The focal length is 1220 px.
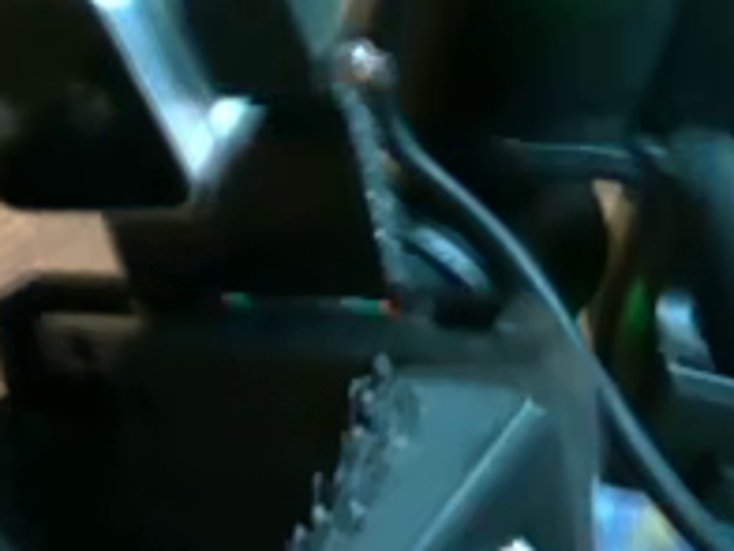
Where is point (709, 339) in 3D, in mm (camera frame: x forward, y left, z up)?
(241, -61, -12)

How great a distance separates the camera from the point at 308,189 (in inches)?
7.10

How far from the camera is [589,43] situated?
224 millimetres

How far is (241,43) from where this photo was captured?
0.161m

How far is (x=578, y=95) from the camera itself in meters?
0.230

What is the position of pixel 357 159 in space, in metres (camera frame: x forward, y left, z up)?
(0.177, 0.002, 0.016)

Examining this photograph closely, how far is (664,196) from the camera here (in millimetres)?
238

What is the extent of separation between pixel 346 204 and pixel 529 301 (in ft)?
0.096

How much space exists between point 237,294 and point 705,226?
91 mm

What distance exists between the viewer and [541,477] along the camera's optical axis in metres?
0.152

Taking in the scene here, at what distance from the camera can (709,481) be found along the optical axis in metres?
0.247

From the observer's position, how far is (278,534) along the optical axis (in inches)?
7.60

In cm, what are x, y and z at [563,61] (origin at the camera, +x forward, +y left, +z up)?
(22.6, -3.2, 3.6)

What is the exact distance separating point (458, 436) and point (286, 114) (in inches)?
2.04

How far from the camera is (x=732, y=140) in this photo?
24.1 centimetres
